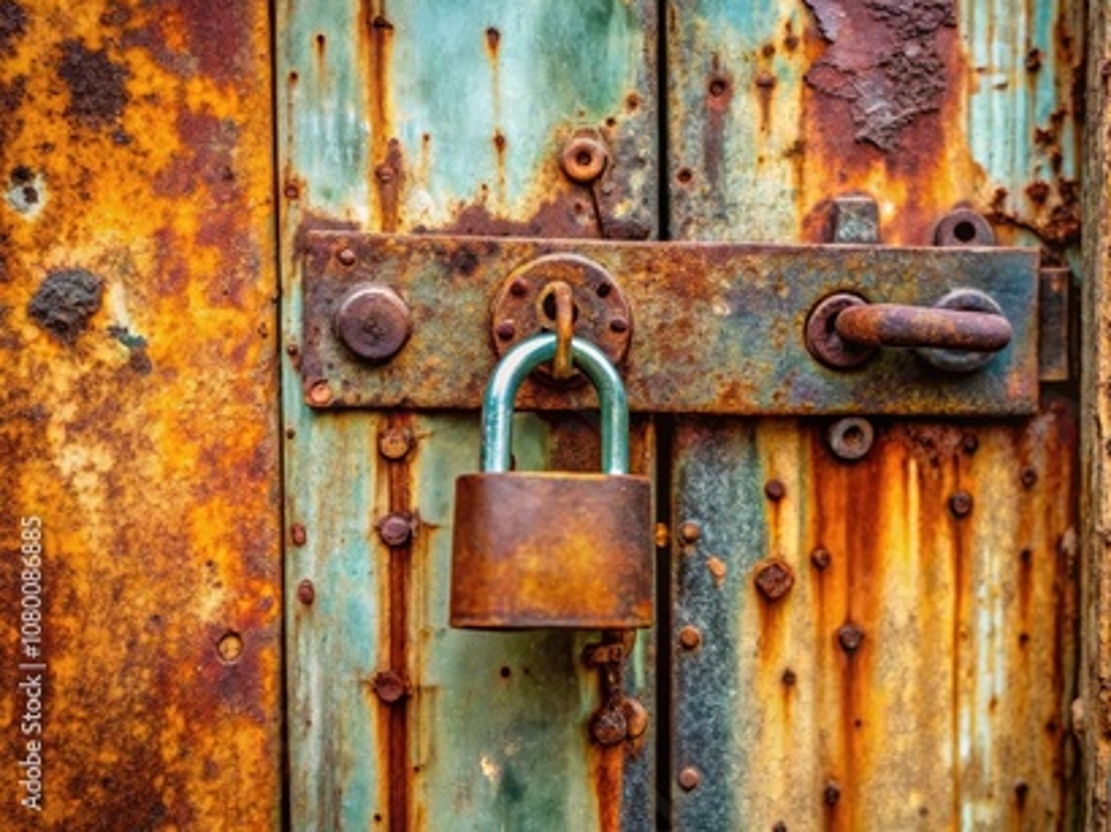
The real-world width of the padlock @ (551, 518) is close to 47 mm.
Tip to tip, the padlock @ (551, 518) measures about 70 mm.
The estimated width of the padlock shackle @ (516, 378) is 35 mm.
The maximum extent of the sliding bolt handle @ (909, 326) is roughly 53 mm.
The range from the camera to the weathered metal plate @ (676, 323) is 506 mm.
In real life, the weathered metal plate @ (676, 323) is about 198 mm long.
